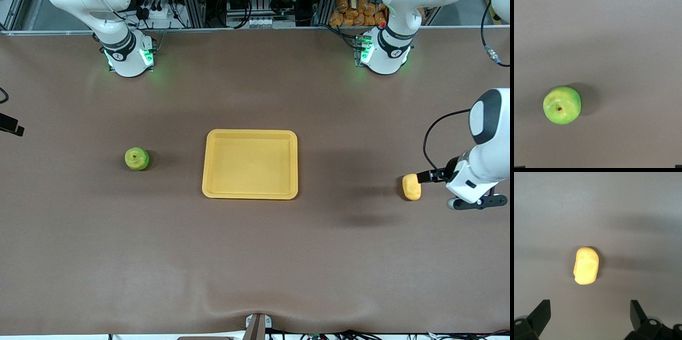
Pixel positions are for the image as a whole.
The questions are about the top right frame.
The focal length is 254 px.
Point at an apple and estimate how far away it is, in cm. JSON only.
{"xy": [562, 106], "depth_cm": 52.4}
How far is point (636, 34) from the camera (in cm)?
55.0
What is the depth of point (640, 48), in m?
0.558
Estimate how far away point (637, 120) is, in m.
0.606
